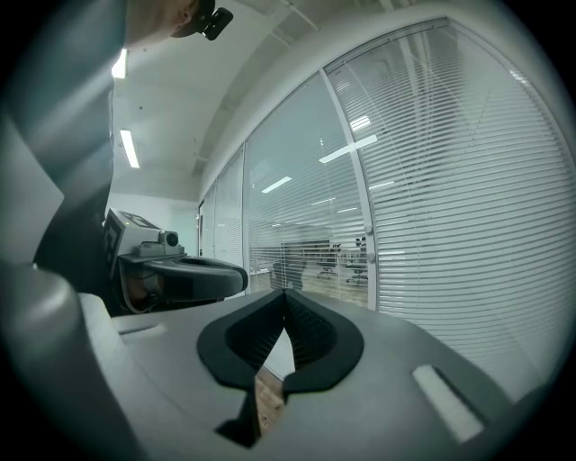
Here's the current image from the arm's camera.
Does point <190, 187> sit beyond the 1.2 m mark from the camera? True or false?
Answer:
True
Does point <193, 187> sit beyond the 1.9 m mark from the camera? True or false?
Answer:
True
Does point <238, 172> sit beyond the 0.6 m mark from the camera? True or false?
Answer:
True
